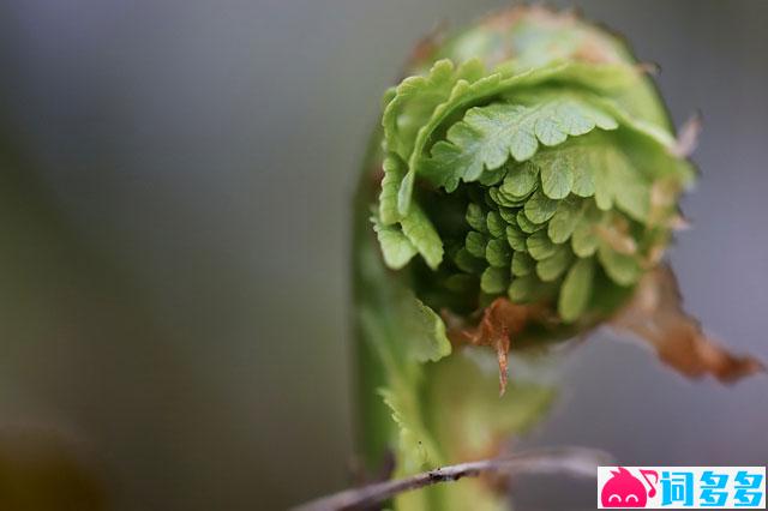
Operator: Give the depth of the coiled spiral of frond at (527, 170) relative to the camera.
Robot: Approx. 11.4 cm
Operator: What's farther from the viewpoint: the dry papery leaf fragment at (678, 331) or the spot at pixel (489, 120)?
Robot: The dry papery leaf fragment at (678, 331)
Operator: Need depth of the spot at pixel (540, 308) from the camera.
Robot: Approx. 12.2 cm
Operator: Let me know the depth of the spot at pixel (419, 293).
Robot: Approx. 12.2 cm
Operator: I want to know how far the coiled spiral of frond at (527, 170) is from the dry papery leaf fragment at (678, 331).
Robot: Approx. 3.2 cm
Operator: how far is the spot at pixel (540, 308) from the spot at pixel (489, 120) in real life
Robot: Approx. 1.8 cm
